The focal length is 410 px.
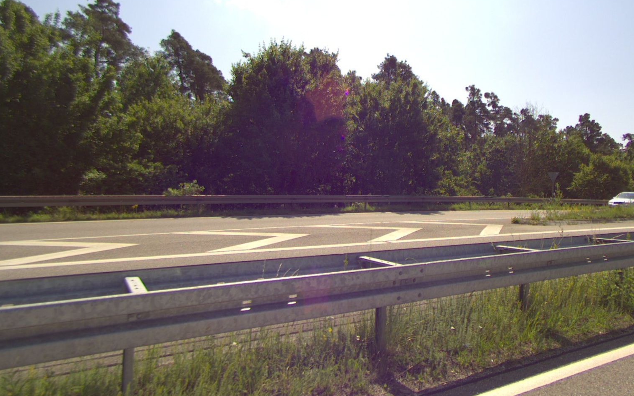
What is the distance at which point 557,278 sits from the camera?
4.73 m

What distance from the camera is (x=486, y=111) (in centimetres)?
6285

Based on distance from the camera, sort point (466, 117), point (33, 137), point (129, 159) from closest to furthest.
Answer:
point (33, 137)
point (129, 159)
point (466, 117)

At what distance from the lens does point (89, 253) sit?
301 inches

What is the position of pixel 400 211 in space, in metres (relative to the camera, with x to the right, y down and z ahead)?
(3.78, 0.57, 18.46)

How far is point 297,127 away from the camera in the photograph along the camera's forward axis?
2163 cm

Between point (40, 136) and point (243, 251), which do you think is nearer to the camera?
point (243, 251)

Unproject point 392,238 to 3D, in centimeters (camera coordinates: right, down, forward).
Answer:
(182, 95, 995)

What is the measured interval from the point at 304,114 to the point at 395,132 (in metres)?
5.62

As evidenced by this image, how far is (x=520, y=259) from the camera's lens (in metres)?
3.98

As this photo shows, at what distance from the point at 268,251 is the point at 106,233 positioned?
444 cm

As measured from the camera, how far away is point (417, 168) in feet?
88.1

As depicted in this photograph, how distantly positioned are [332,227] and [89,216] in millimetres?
7947

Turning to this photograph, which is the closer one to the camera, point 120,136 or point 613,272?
point 613,272

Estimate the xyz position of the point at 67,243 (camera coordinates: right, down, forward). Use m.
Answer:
(-4.87, 0.86, 8.40)

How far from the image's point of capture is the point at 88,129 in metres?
17.1

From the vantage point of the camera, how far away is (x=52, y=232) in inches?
396

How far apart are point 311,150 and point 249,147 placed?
4.76 m

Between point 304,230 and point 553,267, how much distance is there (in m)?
7.24

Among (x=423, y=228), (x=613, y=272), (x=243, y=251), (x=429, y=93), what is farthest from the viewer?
(x=429, y=93)

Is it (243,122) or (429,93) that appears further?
(429,93)

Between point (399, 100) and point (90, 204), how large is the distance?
16562 mm

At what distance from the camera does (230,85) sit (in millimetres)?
21214
